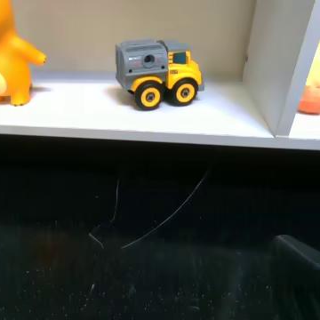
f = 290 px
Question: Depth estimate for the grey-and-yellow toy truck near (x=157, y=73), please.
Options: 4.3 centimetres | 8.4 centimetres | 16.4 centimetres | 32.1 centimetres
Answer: 32.1 centimetres

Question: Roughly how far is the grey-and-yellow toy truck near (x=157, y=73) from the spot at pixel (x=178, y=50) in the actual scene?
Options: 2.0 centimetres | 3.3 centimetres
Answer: 3.3 centimetres

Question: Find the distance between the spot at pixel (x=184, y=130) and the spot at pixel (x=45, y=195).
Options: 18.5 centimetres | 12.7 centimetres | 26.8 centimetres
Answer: 18.5 centimetres

